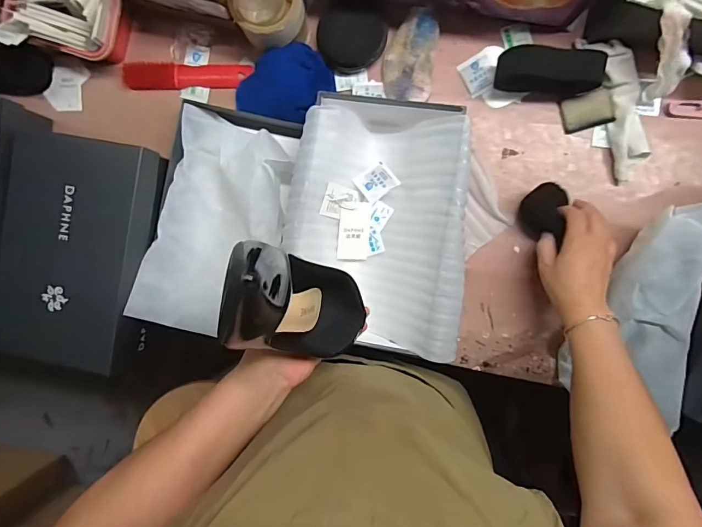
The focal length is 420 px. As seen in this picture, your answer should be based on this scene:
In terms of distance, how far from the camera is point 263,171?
53.6 cm

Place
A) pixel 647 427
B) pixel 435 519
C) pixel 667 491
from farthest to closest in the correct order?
pixel 647 427, pixel 667 491, pixel 435 519

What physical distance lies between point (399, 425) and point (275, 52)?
1.628 feet

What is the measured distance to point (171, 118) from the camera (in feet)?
2.025

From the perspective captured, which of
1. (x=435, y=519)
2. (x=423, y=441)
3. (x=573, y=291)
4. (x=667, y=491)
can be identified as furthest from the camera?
(x=573, y=291)

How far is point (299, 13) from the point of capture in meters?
0.527

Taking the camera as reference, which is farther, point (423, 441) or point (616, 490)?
point (616, 490)

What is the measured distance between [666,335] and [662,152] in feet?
0.783

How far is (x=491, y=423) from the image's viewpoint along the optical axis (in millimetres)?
1132

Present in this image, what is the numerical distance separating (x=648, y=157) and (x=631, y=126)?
1.92 inches

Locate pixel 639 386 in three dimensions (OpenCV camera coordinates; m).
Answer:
(0.274, 0.117, 0.407)

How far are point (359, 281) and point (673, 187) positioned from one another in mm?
426

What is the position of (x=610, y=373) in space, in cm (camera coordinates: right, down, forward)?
(25.3, 10.7, 41.7)

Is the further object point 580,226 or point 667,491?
point 580,226

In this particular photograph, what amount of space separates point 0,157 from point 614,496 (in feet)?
2.572

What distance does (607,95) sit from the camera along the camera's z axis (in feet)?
1.791

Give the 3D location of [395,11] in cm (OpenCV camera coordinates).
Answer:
(5.7, -32.7, 54.5)

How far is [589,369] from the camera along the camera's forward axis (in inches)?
16.88

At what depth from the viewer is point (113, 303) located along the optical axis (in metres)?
0.526

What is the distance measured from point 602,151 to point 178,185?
1.899 ft

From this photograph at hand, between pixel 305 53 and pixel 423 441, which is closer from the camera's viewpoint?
pixel 423 441

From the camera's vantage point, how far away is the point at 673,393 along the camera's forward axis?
512 millimetres

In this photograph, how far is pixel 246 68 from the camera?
594 mm
